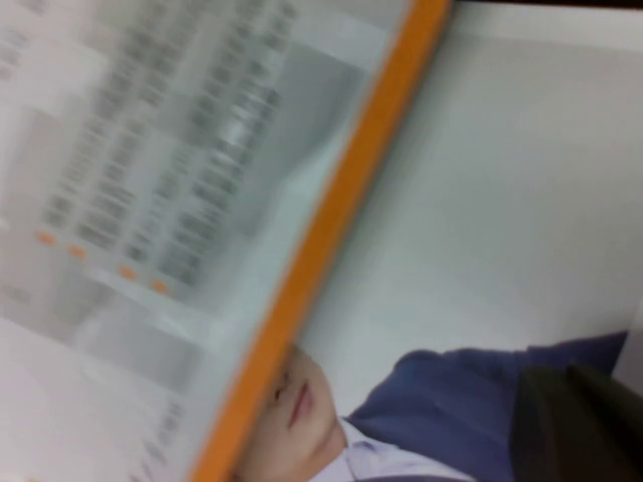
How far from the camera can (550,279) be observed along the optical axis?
133 millimetres

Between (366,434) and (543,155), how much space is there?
3.09 inches

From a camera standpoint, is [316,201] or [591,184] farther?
[316,201]

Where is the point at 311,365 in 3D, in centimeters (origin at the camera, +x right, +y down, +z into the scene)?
(-0.2, 3.0, 16.4)

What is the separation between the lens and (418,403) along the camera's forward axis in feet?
0.476

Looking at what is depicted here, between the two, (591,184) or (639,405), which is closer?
(639,405)

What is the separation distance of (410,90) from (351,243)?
4.3cm

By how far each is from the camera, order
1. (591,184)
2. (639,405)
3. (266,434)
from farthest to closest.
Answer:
1. (266,434)
2. (591,184)
3. (639,405)

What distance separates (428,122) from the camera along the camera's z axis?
158 mm

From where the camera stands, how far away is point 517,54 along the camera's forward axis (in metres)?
0.146

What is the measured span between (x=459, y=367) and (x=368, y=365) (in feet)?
0.080

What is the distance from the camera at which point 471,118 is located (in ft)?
0.495

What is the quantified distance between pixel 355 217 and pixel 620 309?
69 mm

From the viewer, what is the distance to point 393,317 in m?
0.153

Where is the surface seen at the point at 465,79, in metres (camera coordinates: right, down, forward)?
(0.037, -0.044, 0.154)

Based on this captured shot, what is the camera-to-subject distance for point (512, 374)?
134 mm

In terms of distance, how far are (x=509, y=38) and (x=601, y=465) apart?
104 millimetres

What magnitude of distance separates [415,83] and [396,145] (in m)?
0.017

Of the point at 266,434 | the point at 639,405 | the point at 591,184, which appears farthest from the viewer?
the point at 266,434

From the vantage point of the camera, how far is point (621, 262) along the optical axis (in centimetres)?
12.6

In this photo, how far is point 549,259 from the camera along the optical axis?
13.4 cm

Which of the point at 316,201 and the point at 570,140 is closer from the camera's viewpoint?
the point at 570,140

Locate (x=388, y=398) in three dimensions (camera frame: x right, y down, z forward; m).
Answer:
(0.017, 0.035, 0.150)
